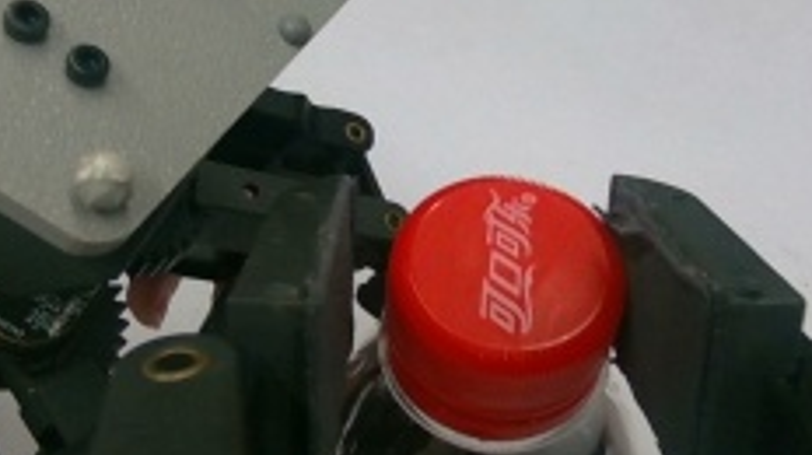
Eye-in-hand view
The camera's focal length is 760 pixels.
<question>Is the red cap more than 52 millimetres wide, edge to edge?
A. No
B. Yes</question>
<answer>A</answer>
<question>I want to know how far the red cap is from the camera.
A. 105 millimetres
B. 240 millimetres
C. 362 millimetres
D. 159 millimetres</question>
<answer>A</answer>
